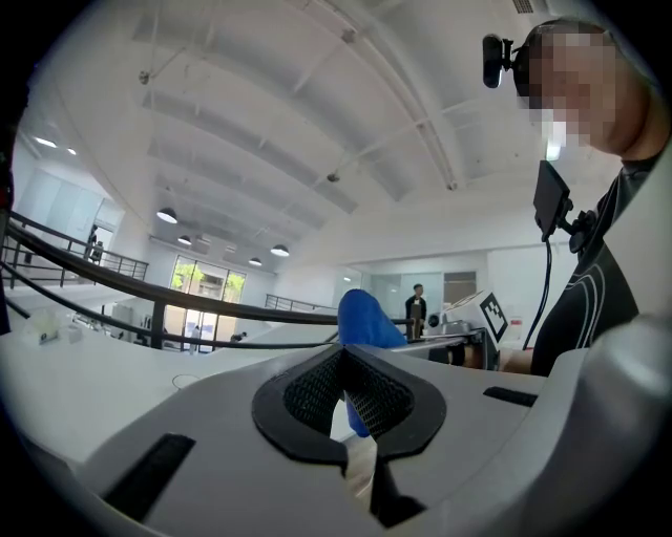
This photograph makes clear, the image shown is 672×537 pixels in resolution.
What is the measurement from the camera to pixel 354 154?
2256 mm

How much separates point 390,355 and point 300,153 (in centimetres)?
308.3

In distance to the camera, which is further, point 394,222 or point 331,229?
point 331,229

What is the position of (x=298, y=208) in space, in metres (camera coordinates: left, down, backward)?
(1.035, -1.494, -3.762)

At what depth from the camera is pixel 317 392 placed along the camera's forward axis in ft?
0.248

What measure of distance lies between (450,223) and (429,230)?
450mm

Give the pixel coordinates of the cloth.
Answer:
(365,316)

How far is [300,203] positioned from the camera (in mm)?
3591

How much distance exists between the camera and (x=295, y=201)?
352.4cm

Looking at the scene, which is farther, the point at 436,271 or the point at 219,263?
the point at 219,263

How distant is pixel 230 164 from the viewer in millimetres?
2440

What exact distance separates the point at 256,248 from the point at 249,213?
1789 millimetres

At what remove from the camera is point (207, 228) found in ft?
13.731

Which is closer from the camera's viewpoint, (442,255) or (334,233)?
(442,255)

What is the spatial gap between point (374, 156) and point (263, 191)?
8.155 feet

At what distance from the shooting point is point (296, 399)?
2.46 inches

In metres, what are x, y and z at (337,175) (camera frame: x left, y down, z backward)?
(0.048, -1.739, -2.743)

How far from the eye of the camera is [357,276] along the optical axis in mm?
4646
